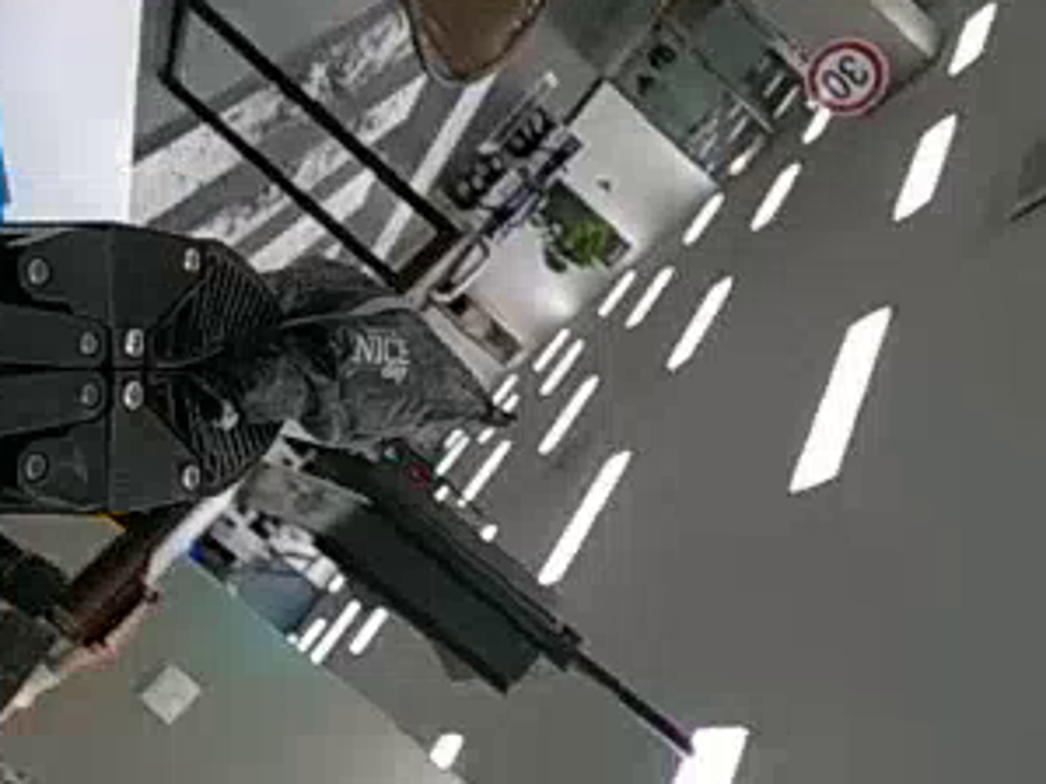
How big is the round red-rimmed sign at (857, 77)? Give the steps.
True size ≈ 43.9 cm
Endpoints: (806, 77), (886, 77)
Apparent size = 886 - 806 = 80 px
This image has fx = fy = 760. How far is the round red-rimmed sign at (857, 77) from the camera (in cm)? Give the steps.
Distance = focal length × true size / apparent size = 760 × 43.9 / 80 = 417.1 cm
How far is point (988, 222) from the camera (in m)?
3.792
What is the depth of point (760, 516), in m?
3.551
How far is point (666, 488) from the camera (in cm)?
461.9
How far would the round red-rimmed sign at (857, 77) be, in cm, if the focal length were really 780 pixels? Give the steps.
Distance = focal length × true size / apparent size = 780 × 43.9 / 80 = 428.0 cm
